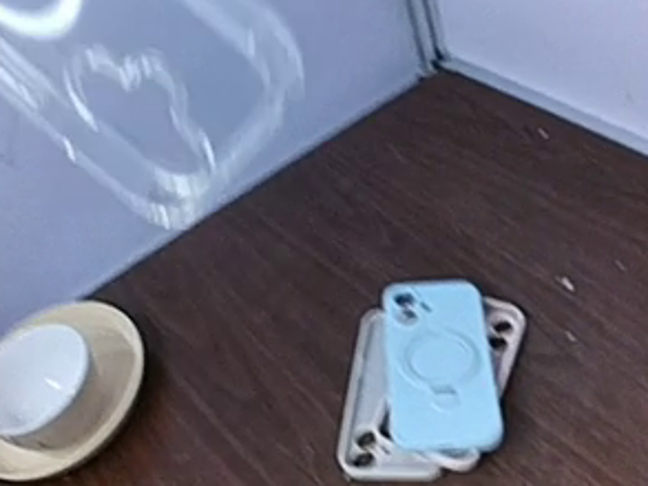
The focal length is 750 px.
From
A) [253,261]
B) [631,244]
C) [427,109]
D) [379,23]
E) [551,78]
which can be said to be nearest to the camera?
[631,244]

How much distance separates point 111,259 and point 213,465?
0.35 m

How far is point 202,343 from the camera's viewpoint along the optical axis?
2.201 feet

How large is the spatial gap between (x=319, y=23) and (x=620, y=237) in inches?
17.32

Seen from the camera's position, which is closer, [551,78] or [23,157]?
[23,157]

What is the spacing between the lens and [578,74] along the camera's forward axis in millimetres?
743

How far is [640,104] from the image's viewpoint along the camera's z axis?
68.9cm

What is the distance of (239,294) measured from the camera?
0.70 m

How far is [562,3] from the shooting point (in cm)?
70.4

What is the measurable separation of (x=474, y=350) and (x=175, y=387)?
26.3cm

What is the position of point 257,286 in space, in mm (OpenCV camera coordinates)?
(-62, 40, 703)

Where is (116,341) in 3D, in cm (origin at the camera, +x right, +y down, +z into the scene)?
(-19.2, 9.2, 67.3)

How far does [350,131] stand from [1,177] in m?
0.39

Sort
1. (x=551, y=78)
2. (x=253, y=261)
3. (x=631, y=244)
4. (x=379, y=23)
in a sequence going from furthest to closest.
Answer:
(x=379, y=23) > (x=551, y=78) > (x=253, y=261) > (x=631, y=244)

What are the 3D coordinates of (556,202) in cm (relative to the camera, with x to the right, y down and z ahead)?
(21.4, -3.6, 66.9)

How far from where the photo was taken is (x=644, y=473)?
45.6 cm

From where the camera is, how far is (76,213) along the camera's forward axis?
31.34 inches

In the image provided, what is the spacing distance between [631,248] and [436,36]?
441 millimetres

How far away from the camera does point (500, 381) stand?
540mm

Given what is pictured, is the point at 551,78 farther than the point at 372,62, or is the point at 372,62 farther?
the point at 372,62

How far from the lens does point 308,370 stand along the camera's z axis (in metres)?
0.61

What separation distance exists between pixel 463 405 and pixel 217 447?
0.661 ft

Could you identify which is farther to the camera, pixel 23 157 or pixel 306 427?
pixel 23 157
